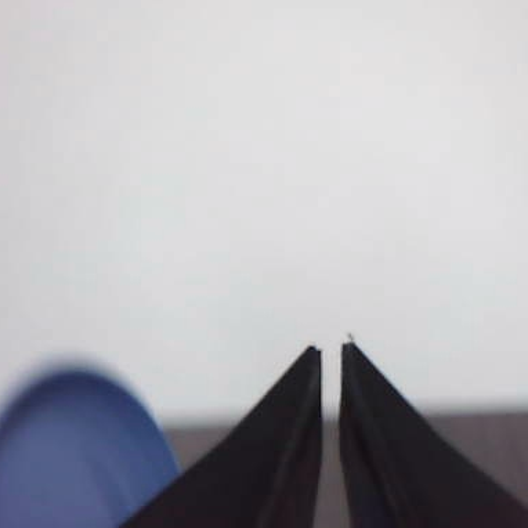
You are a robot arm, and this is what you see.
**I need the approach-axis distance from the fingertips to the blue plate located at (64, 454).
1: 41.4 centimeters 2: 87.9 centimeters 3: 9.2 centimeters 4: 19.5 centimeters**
4

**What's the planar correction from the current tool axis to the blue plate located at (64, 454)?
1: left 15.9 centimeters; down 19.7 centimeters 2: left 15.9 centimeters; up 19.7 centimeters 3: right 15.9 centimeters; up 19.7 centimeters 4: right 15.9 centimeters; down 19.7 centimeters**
1

